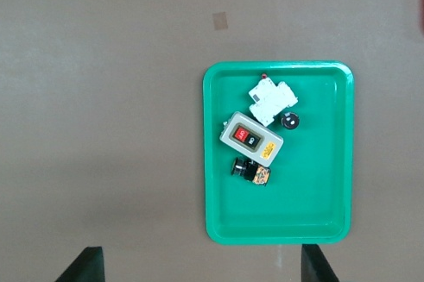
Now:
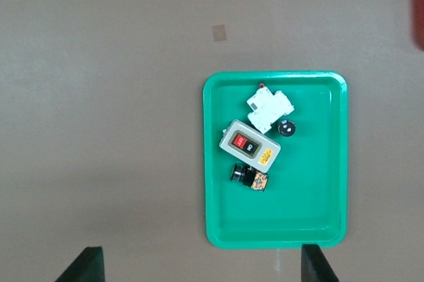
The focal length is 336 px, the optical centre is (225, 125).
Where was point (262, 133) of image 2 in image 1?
[265, 125]
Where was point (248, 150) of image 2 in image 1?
[249, 143]
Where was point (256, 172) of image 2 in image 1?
[258, 166]
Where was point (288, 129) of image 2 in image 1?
[292, 122]
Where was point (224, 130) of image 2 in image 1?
[225, 123]
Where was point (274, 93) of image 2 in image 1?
[277, 84]
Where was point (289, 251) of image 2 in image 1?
[291, 247]
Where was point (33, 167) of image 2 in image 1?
[27, 160]
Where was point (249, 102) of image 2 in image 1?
[251, 93]
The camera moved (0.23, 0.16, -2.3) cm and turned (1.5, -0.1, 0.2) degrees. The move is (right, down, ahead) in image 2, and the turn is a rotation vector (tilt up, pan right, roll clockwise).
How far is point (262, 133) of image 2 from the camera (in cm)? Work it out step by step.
In image 1: (265, 125)
Lens distortion: small
Corrected for the turn = (265, 125) rotated by (-1.5, 0.1, -0.2) degrees = (266, 134)
Shift in x = 266 - 262 = 4 px, too small to triangulate
Depth by eye ≈ 60.3 cm
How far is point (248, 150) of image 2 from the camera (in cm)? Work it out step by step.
In image 1: (249, 143)
Lens distortion: small
Corrected for the turn = (249, 143) rotated by (-1.5, 0.1, -0.2) degrees = (250, 152)
Shift in x = 250 - 248 = 2 px, too small to triangulate
Depth by eye ≈ 58.8 cm
